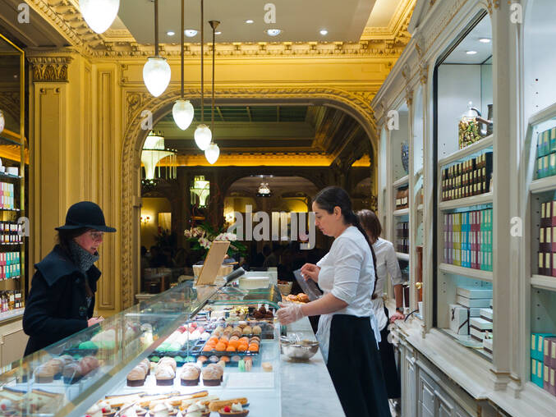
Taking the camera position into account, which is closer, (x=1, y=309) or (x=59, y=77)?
(x=1, y=309)

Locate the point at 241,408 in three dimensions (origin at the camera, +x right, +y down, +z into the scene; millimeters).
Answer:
(-116, 644, 2029)

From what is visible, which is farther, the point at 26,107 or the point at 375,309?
the point at 26,107

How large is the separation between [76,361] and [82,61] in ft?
22.0

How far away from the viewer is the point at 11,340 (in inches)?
229

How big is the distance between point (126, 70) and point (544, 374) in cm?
671

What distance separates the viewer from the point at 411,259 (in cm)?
526

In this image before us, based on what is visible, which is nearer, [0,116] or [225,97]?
[0,116]

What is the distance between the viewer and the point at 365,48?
26.6ft

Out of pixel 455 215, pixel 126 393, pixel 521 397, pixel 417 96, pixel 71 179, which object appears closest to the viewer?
pixel 126 393

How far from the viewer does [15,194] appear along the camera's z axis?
621cm

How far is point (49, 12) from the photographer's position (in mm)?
6664

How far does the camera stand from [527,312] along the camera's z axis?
2.75 metres

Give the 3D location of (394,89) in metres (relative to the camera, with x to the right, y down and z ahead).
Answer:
(1.11, -1.12, 6.32)

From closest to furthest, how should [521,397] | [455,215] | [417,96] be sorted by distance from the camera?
[521,397], [455,215], [417,96]

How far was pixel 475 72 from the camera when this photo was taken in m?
4.38

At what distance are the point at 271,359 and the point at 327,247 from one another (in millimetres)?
13441

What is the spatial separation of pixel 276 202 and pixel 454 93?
16.3 meters

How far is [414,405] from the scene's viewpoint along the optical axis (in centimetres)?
472

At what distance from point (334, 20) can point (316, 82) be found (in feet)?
4.26

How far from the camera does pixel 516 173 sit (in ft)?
9.41

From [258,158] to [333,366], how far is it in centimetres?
1402

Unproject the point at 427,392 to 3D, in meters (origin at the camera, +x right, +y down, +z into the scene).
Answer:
(1.00, 1.24, 4.25)
